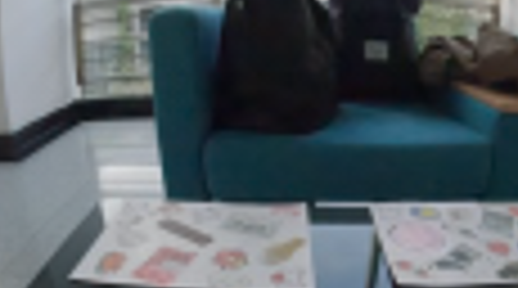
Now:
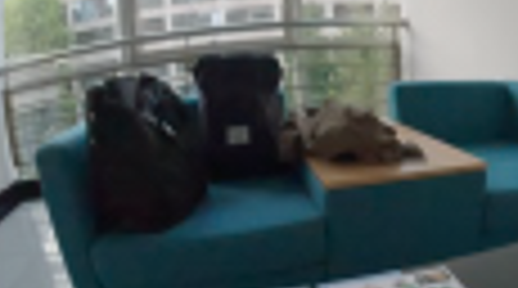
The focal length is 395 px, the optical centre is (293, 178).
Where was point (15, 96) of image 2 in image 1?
[86, 12]
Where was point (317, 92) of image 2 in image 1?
hidden
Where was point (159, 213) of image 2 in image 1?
[302, 113]
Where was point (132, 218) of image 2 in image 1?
[266, 114]
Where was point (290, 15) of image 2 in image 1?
out of view
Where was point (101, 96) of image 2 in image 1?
out of view
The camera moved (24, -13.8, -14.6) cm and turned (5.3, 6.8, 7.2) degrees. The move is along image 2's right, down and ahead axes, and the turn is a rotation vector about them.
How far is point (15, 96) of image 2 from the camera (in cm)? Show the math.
Match in image 1: (86, 12)
Lens distortion: too large to triangulate
Depth by eye ≈ 251.9 cm
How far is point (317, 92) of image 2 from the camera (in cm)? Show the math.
Match in image 1: hidden, so can't triangulate
Depth by eye ≈ 285.0 cm
